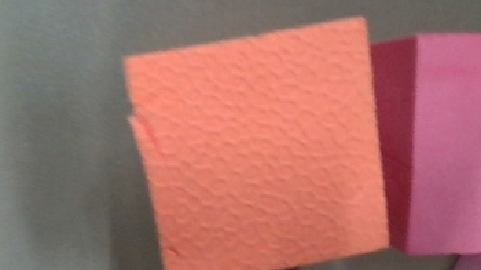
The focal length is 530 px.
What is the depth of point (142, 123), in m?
0.124
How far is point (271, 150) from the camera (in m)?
0.127
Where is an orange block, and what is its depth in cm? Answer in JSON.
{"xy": [256, 128], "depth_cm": 12.6}
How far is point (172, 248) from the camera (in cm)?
13.0
